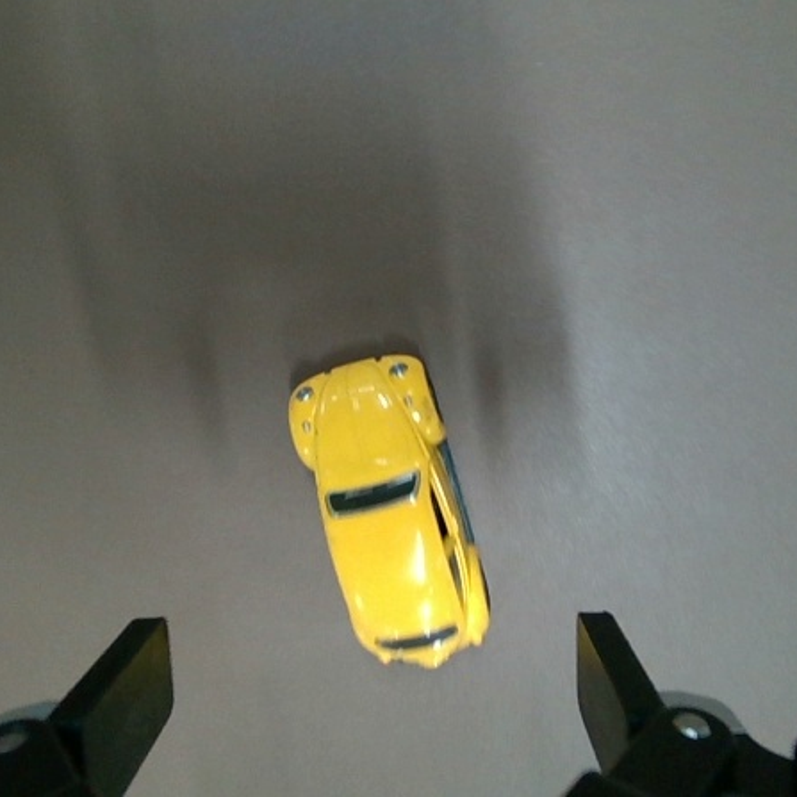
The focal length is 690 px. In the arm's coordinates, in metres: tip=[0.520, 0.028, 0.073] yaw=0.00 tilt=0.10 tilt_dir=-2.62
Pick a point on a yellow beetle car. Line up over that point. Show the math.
Yellow beetle car: pixel (391, 507)
Going straight down, the gripper lands at: (392, 562)
Error right in the picture ≈ 0.000 m
Error up in the picture ≈ 0.017 m
Picture right, in the arm's axes = (cos(yaw), sin(yaw)) = (cos(0.00), sin(0.00)) = (1.000, 0.000)
Picture up, in the arm's axes = (-sin(yaw), cos(yaw)) = (0.000, 1.000)
Move = error right · picture right + error up · picture up = 0.000 · (1.000, 0.000) + 0.017 · (0.000, 1.000) = (0.000, 0.017) m
Target = tip + move = (0.520, 0.028) + (0.000, 0.017) = (0.520, 0.045) m
Distance to move = √(0.000² + 0.017²) = 0.017 m
Already lined up (within 0.02 m)? 0.017 < 0.02, so yes
